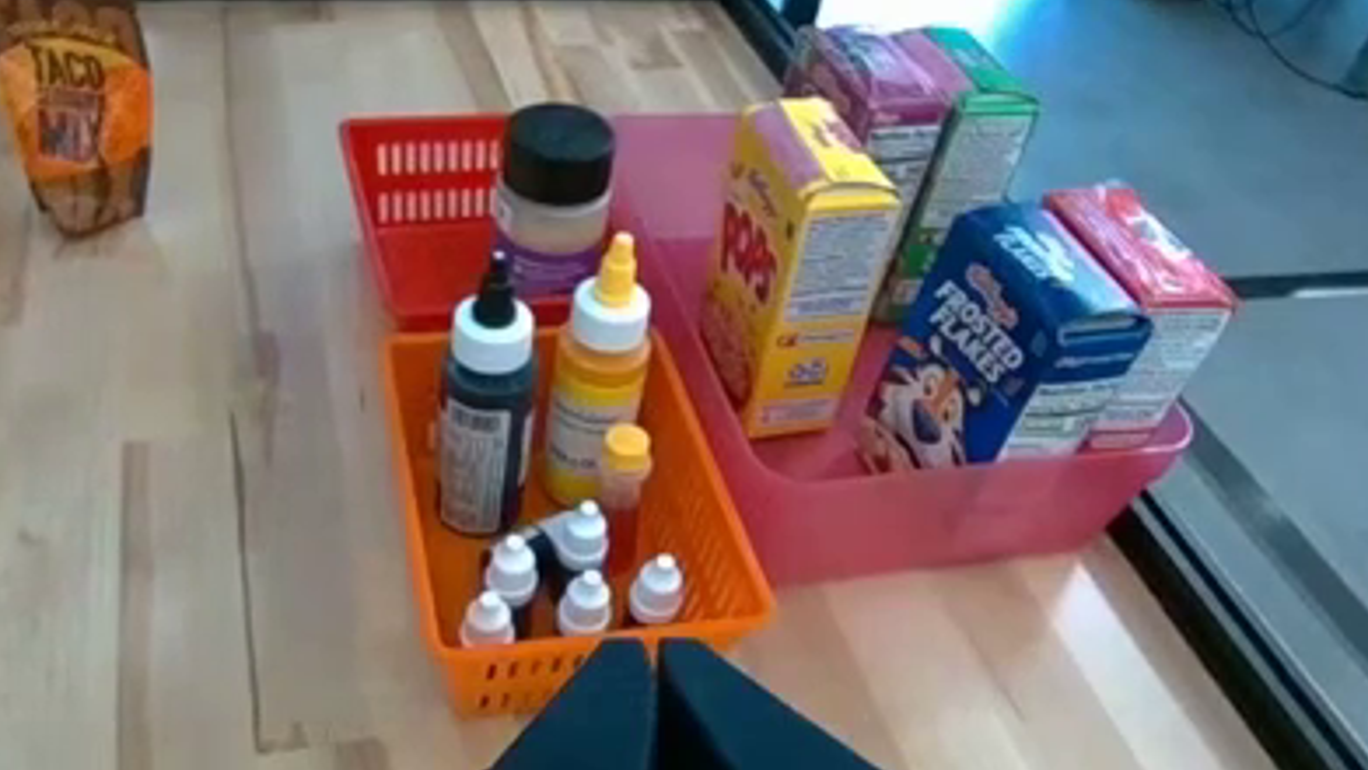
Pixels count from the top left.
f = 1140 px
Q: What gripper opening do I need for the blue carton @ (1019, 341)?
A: About 8.1 cm.
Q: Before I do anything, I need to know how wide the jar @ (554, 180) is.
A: About 4.5 cm.
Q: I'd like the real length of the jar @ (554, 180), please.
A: About 7.4 cm.
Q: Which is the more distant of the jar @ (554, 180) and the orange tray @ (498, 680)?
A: The jar.
